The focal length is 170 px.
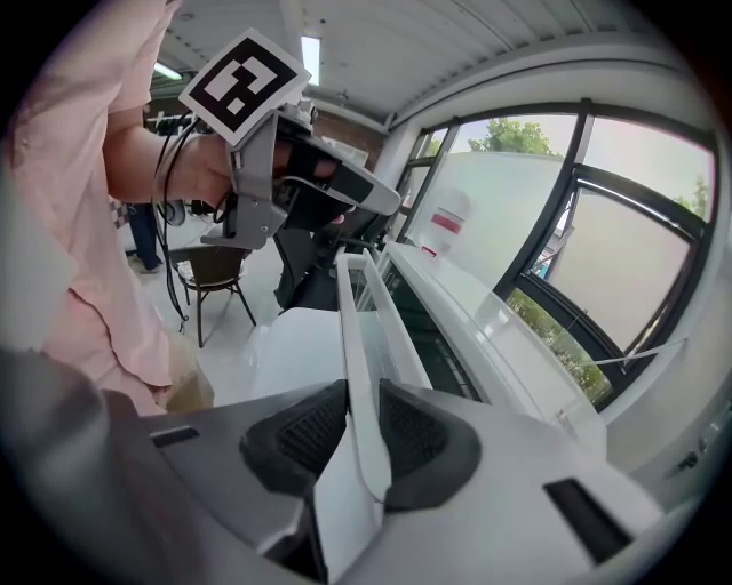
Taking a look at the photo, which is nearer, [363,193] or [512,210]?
[363,193]

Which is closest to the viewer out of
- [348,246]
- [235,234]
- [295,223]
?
[235,234]

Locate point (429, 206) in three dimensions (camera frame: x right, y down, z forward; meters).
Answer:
(0.791, -1.121, 1.931)

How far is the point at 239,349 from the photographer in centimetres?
95.6

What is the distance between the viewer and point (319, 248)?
1268mm

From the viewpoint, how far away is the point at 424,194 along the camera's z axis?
203.9 centimetres

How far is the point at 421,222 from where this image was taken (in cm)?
206.4

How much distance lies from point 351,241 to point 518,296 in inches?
47.64

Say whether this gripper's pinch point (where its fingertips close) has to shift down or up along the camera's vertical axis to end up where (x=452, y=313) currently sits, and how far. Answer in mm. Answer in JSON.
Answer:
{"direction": "up", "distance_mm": 37}

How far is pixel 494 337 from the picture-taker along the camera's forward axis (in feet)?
0.454

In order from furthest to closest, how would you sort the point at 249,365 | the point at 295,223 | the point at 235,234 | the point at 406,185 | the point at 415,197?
the point at 406,185 → the point at 415,197 → the point at 249,365 → the point at 295,223 → the point at 235,234

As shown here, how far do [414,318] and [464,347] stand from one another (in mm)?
280

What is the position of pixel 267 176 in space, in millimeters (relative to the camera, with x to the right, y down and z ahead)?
(-62, -76, 88)

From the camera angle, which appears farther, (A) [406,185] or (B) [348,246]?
(A) [406,185]

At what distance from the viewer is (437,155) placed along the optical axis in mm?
1765

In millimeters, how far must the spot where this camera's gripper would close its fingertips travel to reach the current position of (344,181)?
141

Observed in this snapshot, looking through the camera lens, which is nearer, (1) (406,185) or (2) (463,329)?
(2) (463,329)

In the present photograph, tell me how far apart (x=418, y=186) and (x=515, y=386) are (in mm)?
2816

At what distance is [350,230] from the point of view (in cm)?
129.6

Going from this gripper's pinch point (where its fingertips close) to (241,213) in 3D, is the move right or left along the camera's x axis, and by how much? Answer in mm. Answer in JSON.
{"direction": "left", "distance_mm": 86}

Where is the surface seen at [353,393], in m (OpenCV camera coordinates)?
(-0.008, 0.063, 0.104)

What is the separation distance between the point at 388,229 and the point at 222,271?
2609 mm

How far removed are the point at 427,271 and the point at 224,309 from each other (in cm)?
148.1

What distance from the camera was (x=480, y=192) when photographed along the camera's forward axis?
1.253 meters

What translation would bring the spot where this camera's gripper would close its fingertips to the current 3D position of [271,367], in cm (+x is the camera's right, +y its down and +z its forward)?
(-18.3, 9.0, 20.5)

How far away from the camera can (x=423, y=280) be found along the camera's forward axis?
0.196 metres

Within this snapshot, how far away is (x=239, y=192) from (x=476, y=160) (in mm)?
2134
